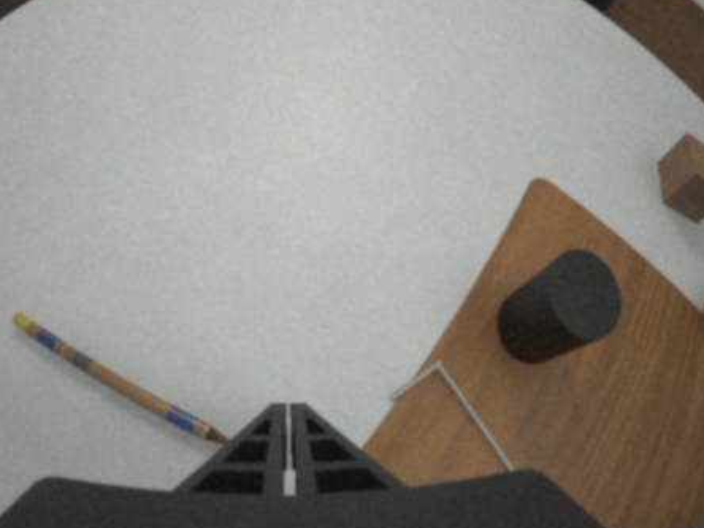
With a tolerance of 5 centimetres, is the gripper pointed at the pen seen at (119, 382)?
No

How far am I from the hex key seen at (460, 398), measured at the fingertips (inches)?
3.2 inches

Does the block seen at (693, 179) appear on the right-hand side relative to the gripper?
Yes

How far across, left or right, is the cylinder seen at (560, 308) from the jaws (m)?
0.102 metres to the right

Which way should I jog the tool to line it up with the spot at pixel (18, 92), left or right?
Left

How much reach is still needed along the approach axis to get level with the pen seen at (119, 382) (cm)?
3.1 centimetres

